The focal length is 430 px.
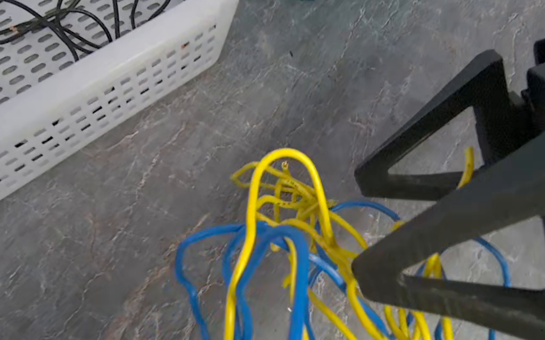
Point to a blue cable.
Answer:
[296,319]

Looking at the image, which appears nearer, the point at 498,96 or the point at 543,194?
the point at 543,194

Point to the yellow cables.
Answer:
(287, 153)

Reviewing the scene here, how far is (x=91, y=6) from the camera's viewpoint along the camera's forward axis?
13.99 inches

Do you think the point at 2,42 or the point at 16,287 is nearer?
the point at 16,287

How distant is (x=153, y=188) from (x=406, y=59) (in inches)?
8.85

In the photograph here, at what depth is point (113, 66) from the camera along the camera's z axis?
217mm

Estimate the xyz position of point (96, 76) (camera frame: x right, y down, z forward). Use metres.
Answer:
(-0.081, -0.040, 0.214)

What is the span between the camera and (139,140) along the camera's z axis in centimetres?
32.0

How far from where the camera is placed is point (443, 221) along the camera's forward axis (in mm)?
125

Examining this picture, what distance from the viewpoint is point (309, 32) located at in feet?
1.199

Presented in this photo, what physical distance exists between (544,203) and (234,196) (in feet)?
0.718

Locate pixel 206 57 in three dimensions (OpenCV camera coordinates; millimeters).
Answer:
(-44, -74, 316)

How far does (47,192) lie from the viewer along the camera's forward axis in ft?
0.994

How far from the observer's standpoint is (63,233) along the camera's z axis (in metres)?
0.292

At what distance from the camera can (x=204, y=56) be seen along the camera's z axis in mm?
311

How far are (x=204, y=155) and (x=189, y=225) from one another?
50 millimetres

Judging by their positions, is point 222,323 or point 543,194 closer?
point 543,194

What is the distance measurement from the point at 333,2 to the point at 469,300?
0.305 meters
